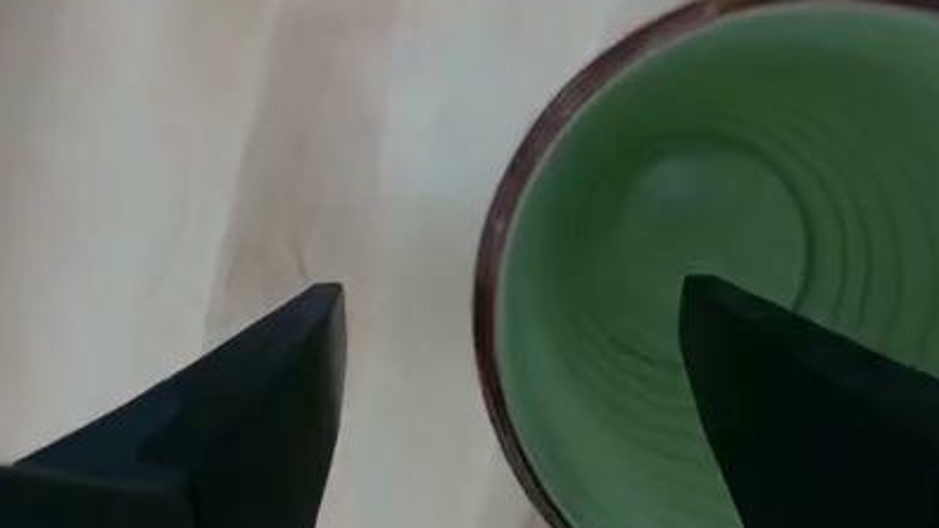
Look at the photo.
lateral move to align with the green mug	right by 2.6 inches
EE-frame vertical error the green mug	up by 0.4 inches
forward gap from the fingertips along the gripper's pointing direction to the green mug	1.9 inches
